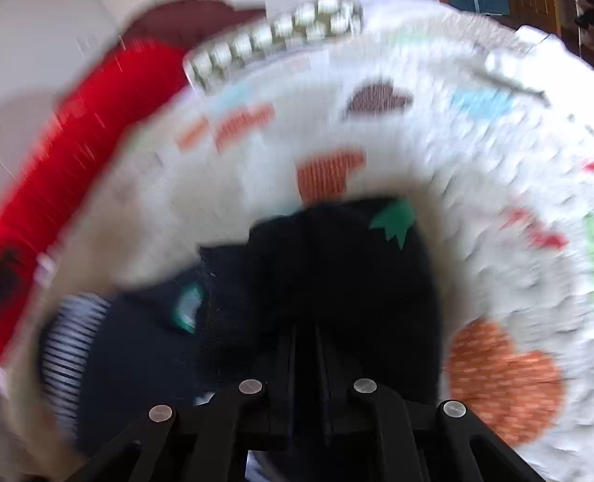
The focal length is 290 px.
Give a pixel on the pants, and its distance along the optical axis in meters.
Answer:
[330,268], 0.116 meters

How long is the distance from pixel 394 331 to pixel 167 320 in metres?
0.135

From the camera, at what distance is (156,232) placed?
0.274m

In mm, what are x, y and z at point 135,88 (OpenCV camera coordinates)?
(-412, -395, 585)

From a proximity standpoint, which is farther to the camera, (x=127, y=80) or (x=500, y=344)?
(x=127, y=80)

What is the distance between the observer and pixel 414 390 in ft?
0.301

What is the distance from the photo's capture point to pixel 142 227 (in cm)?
29.8

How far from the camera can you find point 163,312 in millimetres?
170

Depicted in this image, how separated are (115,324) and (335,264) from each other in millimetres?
166

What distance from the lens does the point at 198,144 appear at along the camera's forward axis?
367 mm

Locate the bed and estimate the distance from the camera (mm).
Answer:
[519,212], 123 mm

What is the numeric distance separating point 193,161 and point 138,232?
0.363ft

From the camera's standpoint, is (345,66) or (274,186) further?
(345,66)

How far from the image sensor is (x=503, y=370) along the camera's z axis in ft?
0.288

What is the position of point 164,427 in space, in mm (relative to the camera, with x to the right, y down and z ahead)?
(-33, 46, 55)

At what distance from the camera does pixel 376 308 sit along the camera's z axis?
4.21 inches

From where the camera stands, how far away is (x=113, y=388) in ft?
0.462

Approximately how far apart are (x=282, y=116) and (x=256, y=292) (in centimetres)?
25.0

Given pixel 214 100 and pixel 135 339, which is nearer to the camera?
pixel 135 339
